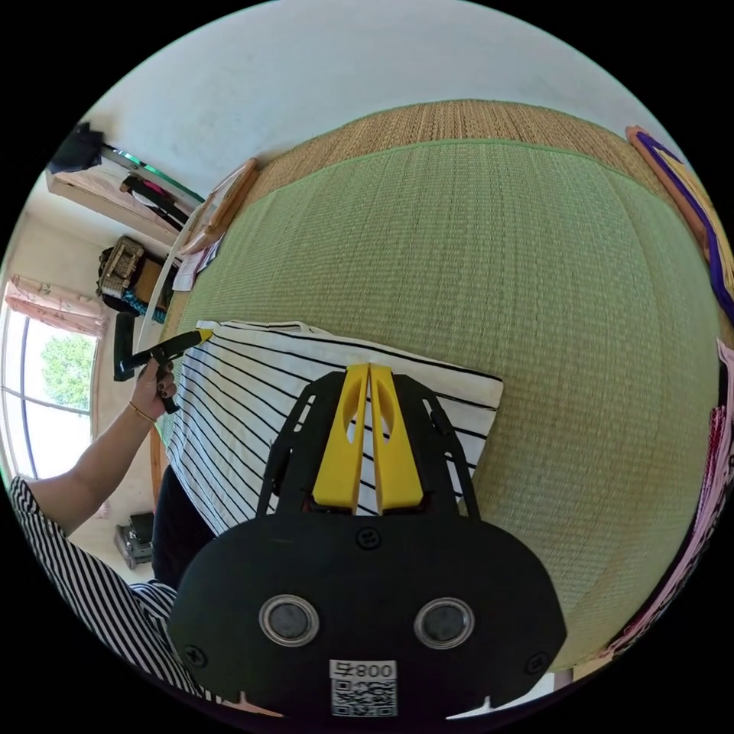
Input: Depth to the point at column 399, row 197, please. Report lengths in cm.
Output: Around 22.8 cm.
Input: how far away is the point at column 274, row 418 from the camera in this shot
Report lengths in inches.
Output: Around 9.6 in.
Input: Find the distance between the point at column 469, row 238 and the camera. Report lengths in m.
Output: Around 0.183 m.
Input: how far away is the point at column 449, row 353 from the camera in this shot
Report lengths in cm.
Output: Around 18.1 cm.
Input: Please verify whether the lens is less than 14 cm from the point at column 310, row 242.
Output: No.
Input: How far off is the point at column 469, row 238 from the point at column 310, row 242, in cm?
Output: Around 22.5 cm.
